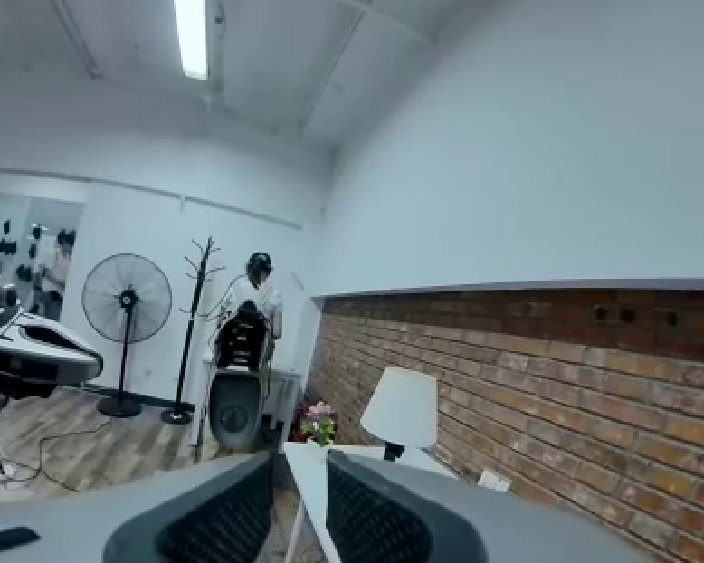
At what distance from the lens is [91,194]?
1925 millimetres

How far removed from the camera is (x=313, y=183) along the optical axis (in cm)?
283.6

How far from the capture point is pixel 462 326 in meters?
1.091

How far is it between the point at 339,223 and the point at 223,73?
5.730 ft

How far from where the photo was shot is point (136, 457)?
123.0 centimetres

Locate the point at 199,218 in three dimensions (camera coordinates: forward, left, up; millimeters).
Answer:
(2361, 1433, 645)

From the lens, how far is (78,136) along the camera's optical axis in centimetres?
186.0

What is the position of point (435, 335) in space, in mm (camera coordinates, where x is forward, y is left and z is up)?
(1219, -380, -239)

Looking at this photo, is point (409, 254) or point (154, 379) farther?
point (154, 379)

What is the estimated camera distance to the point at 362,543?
7.2 centimetres

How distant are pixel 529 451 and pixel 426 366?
58.1cm

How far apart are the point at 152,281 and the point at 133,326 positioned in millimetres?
444

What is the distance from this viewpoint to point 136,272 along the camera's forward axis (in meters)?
1.900

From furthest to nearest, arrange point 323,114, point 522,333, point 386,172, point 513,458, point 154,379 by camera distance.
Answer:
point 323,114 → point 154,379 → point 386,172 → point 522,333 → point 513,458

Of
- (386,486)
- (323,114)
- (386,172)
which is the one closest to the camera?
(386,486)

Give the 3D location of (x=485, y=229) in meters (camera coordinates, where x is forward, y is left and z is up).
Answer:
(0.929, -0.464, 0.185)

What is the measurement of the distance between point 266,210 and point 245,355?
5.350ft

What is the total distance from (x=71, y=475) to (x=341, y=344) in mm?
2018

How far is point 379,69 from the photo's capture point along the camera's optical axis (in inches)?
73.70

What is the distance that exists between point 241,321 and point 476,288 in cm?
116.7

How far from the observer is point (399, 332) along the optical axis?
147.0 centimetres

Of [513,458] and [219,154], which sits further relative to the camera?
[219,154]

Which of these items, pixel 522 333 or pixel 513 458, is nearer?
pixel 513 458
